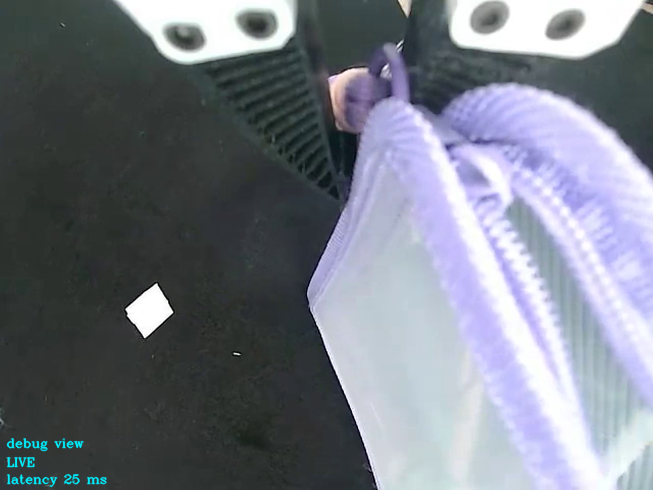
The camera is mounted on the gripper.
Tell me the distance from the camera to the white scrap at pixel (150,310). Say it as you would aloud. two hundred seventy-three millimetres
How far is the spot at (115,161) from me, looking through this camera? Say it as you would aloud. two hundred ninety millimetres
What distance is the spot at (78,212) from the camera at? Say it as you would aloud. two hundred eighty-six millimetres
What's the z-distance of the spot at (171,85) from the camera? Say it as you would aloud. two hundred ninety-six millimetres
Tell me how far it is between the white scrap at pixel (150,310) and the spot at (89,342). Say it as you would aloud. forty millimetres
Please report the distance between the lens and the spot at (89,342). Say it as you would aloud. two hundred seventy-two millimetres
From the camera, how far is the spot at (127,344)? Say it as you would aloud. two hundred seventy-one millimetres
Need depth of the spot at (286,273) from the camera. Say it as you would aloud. two hundred seventy millimetres
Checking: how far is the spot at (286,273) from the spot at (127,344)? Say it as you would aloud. one hundred one millimetres
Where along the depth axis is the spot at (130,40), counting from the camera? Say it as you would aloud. three hundred three millimetres
